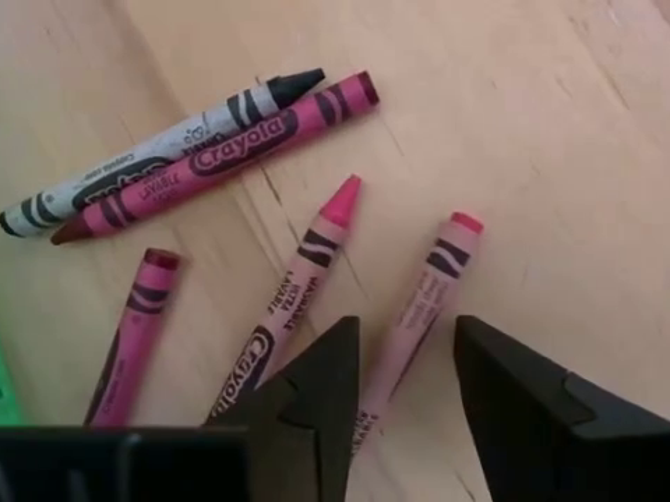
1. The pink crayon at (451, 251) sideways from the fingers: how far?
0.3 in right
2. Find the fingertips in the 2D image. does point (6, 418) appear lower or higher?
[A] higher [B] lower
[B] lower
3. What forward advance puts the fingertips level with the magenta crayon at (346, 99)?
0.4 in
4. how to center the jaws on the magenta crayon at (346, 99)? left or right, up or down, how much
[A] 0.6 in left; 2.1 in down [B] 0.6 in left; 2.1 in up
[B] 0.6 in left; 2.1 in up
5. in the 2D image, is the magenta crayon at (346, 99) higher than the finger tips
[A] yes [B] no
[A] yes
